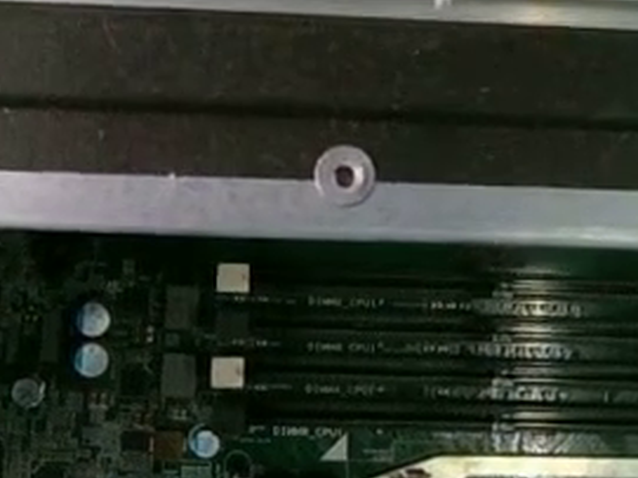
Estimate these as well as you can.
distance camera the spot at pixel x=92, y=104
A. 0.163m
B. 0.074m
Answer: B. 0.074m
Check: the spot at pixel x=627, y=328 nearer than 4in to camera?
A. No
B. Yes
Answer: A. No
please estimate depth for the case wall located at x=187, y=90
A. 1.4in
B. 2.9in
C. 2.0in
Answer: B. 2.9in
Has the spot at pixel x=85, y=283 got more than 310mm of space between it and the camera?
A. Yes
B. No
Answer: B. No
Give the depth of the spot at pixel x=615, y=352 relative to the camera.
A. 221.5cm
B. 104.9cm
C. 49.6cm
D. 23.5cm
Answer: D. 23.5cm
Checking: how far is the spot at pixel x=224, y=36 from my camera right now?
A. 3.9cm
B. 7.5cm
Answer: B. 7.5cm
